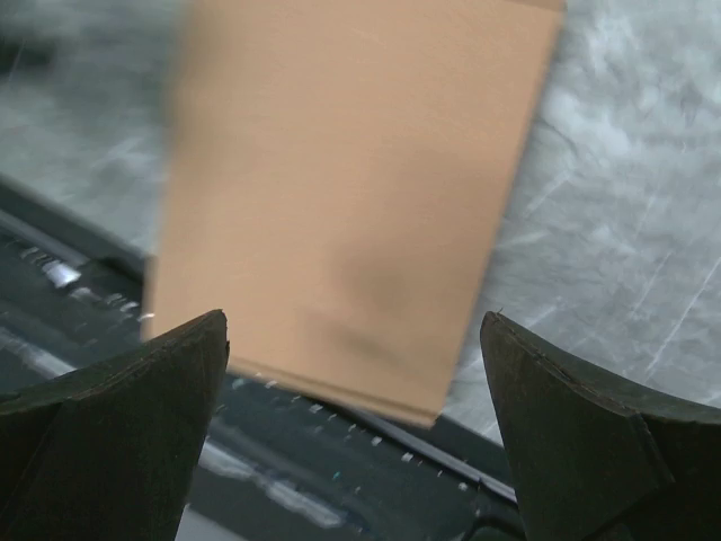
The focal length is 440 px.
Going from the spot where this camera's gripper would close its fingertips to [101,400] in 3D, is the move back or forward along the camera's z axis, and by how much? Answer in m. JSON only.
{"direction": "back", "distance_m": 0.069}

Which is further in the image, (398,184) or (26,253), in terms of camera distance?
(26,253)

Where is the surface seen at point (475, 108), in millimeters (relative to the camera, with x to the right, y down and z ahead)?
(46, -68, 189)

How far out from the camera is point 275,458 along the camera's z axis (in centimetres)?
28.0

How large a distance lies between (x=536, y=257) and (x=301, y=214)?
0.404 feet

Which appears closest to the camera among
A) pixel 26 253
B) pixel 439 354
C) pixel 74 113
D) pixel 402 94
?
pixel 402 94

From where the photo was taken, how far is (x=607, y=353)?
236 mm

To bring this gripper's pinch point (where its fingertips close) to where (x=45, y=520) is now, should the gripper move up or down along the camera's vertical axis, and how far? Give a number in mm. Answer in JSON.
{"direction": "down", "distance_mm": 22}

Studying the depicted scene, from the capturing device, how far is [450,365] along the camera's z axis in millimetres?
218

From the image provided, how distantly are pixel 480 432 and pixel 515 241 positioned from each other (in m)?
0.113

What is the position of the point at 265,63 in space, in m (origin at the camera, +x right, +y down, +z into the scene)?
(-0.046, -0.091, 0.197)

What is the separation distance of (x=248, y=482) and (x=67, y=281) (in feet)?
0.569

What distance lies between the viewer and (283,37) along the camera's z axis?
19.4 cm

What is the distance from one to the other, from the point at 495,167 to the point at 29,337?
1.009 ft

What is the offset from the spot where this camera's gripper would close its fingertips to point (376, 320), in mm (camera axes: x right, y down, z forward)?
(9, 7, 68)

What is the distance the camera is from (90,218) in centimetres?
26.7

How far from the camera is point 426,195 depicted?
0.657ft

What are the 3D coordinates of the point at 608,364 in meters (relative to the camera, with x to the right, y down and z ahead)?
(0.129, 0.052, 0.237)

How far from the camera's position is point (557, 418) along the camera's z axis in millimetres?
89

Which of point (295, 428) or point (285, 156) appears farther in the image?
point (295, 428)

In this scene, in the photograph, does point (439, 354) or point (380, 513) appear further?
point (380, 513)

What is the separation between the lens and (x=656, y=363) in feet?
0.764

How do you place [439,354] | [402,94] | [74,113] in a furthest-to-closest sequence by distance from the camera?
[74,113], [439,354], [402,94]

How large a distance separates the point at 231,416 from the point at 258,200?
0.484 ft

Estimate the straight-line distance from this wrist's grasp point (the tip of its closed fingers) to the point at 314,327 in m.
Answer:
0.076

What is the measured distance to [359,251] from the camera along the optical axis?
8.28 inches

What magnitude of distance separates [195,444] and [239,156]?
5.27 inches
